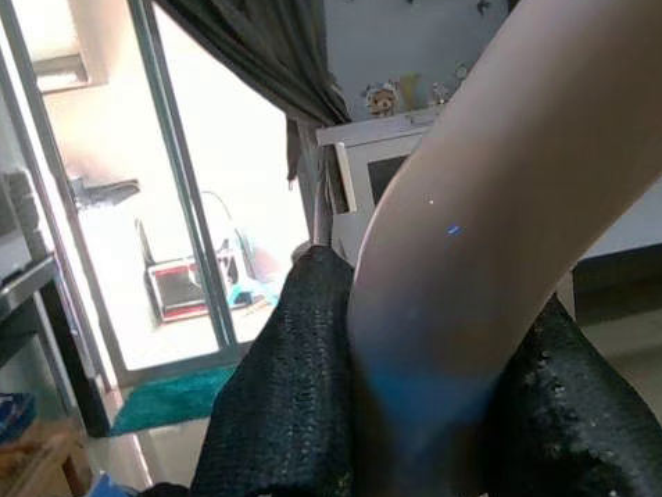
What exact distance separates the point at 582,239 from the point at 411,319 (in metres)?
0.021

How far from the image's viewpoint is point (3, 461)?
3.534ft

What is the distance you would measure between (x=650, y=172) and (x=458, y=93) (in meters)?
0.023

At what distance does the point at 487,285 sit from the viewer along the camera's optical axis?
0.193 feet

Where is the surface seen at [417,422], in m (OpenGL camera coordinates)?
(0.010, -0.020, -0.065)

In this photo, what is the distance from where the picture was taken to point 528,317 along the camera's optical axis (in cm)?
6.2

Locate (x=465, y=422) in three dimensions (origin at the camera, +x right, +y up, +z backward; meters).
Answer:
(0.016, -0.020, -0.066)

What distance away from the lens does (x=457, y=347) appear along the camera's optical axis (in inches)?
2.42

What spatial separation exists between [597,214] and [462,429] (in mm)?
29

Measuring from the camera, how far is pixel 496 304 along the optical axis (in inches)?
2.35

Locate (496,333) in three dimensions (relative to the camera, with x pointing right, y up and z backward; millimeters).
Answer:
(18, -9, -61)

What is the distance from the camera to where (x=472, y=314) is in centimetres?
6.0

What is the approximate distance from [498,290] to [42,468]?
1.215 metres

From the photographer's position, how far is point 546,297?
6.2 cm

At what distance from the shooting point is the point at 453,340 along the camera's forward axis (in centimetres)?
6.1

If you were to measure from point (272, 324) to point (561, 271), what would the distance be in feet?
0.111

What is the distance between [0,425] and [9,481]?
0.251m

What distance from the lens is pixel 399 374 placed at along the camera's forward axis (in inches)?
2.51
